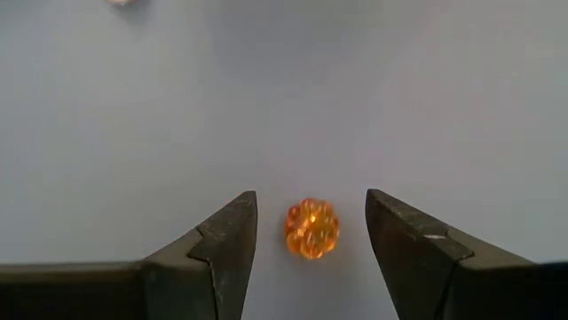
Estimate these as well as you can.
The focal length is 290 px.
Sideways and up-down adjustment to point the claw at the orange bead at (312, 222)?
Answer:
0.3 cm right, then 1.1 cm down
distance from camera to the orange bead at (312, 222)?
Answer:
~12.0 cm
